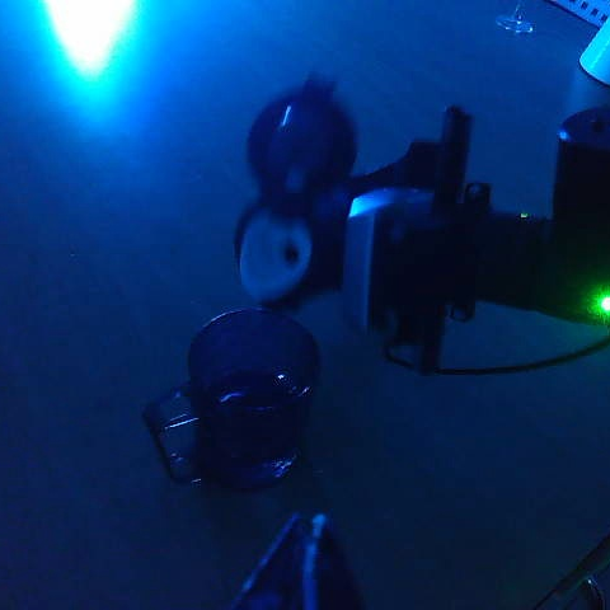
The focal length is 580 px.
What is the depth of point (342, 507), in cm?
39.1
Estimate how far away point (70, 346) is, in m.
0.44
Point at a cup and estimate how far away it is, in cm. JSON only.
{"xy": [230, 426], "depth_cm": 33.1}
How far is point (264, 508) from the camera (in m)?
0.38
